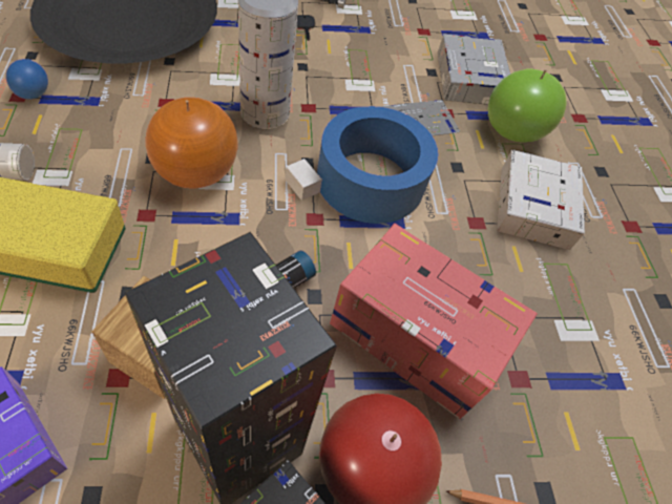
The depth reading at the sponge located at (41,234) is 16 inches.
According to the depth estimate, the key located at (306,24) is 26 inches from the camera.
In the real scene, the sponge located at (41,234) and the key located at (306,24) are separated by 17 inches, point to point.
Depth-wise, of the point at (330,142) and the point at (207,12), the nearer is the point at (330,142).
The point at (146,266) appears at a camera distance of 17 inches.
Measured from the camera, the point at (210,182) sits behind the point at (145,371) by 5 inches.
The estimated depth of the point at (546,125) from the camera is 22 inches.
